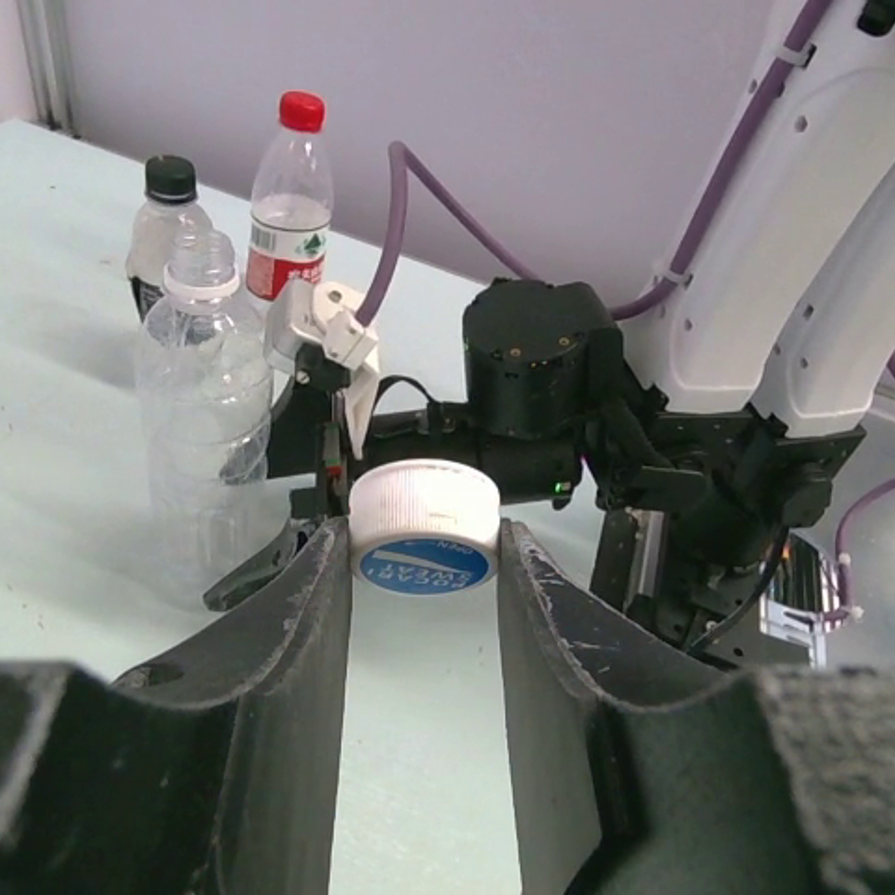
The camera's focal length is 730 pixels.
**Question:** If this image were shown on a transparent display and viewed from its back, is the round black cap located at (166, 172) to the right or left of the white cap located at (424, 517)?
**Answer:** right

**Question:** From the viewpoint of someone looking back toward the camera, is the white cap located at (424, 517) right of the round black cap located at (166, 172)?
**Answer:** no

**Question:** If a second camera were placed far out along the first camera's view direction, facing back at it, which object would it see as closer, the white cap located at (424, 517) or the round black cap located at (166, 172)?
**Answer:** the round black cap

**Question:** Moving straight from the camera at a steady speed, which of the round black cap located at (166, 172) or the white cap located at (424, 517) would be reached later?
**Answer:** the round black cap

